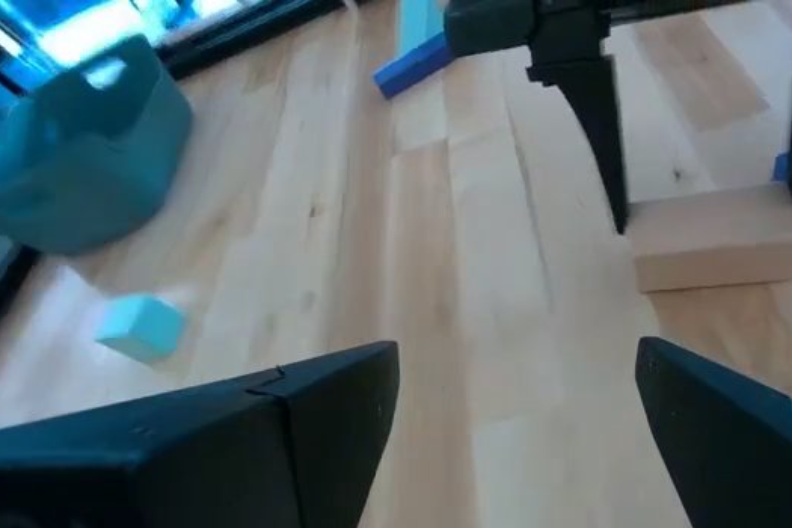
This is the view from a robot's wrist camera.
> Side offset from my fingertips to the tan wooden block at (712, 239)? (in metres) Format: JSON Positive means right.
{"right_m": 0.087}
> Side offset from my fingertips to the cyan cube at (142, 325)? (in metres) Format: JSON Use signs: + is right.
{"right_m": -0.209}
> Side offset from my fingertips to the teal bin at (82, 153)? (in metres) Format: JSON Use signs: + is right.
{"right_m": -0.292}
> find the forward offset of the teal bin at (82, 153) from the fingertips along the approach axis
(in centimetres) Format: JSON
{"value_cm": 26.2}
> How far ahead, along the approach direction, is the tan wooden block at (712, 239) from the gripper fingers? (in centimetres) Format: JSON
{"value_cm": 9.3}
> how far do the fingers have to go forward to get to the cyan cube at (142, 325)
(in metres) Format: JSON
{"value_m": 0.167}
